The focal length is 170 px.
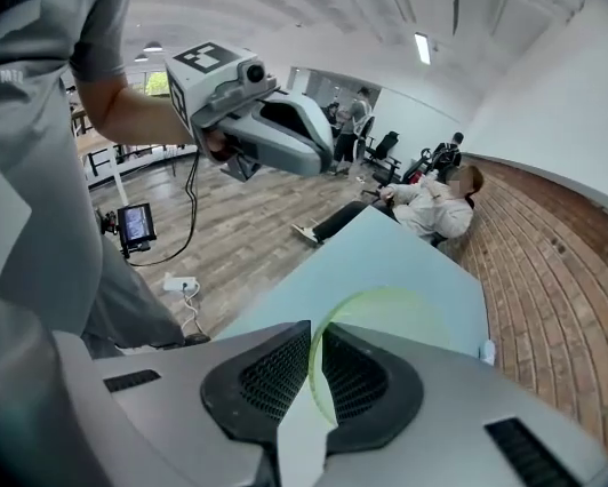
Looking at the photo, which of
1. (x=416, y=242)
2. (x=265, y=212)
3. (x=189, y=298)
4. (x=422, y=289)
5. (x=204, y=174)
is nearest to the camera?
(x=422, y=289)

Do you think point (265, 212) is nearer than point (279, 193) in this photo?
Yes

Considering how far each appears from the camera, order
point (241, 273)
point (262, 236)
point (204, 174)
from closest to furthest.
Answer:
point (241, 273), point (262, 236), point (204, 174)

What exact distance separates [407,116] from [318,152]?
4.889 m

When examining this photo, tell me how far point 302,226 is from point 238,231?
635 mm

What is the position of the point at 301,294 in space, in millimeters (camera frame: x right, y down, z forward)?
(-9, 139, 464)

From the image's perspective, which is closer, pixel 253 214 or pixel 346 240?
pixel 346 240

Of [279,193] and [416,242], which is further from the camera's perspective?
[279,193]

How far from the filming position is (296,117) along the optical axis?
0.143 meters

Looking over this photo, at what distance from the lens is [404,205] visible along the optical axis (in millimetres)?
1271

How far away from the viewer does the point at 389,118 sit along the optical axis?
3422 millimetres

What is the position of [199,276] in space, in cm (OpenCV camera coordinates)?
(-76.2, 23.9, 116.0)

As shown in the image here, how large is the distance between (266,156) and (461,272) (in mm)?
1034

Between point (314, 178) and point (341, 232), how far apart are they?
221.7 cm

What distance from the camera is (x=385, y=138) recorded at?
3.661 metres

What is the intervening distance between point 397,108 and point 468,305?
4.720 meters

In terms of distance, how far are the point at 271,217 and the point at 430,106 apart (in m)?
4.394

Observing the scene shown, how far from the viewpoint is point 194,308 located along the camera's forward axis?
100.2 cm

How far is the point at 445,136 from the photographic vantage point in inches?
109.77

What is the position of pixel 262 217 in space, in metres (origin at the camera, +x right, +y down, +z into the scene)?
(-0.428, -0.261, 1.735)

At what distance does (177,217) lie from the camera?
145.7 centimetres

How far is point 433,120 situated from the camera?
9.181 ft

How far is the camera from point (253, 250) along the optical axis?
1428 millimetres
